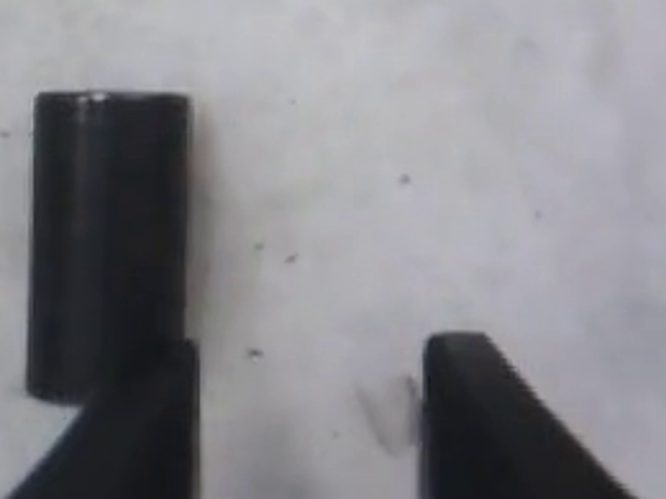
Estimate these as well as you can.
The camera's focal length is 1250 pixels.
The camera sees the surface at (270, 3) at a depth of 14.9 cm.
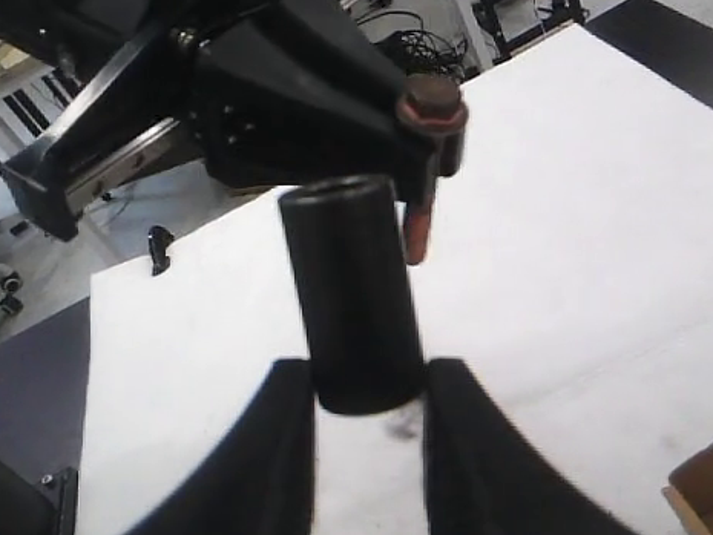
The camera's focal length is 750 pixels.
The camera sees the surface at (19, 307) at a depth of 237.9 cm.
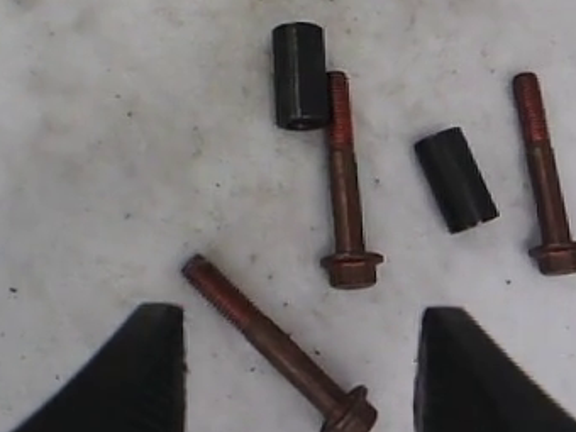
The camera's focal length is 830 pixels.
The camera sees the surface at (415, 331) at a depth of 28.1 cm.
